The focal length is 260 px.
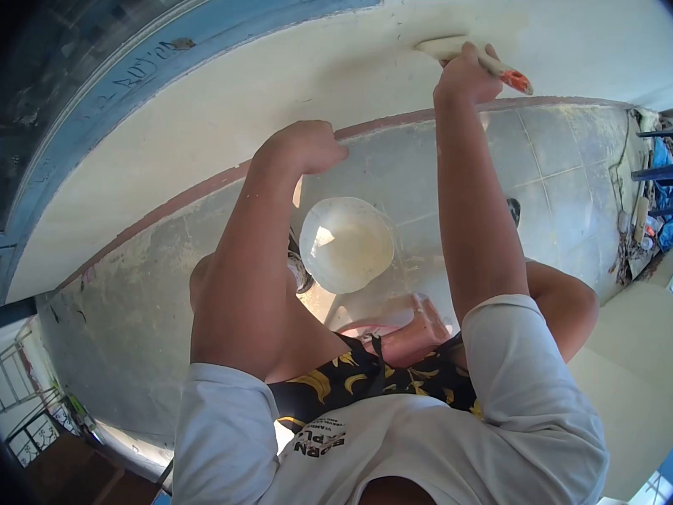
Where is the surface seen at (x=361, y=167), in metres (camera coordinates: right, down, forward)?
(0.069, -0.240, 0.704)

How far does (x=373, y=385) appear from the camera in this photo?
1.243ft

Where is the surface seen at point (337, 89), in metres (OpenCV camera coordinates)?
(-0.003, -0.289, 0.396)

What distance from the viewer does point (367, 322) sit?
0.751 meters

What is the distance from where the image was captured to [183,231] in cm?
74.3

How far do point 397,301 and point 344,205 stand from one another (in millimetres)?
335

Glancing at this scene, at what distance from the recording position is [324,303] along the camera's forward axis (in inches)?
29.17

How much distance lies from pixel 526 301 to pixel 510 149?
73.5cm

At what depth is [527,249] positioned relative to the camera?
69.8 centimetres

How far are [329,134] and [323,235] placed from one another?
381mm

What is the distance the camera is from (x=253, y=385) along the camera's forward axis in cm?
20.4

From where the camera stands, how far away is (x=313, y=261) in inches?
23.82

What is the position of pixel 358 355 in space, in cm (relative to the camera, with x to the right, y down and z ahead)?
(4.0, 19.0, 45.3)

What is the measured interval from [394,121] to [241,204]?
58.6cm

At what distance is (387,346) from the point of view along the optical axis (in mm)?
536

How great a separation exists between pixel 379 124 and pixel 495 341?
0.622m

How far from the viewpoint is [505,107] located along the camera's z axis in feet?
2.111
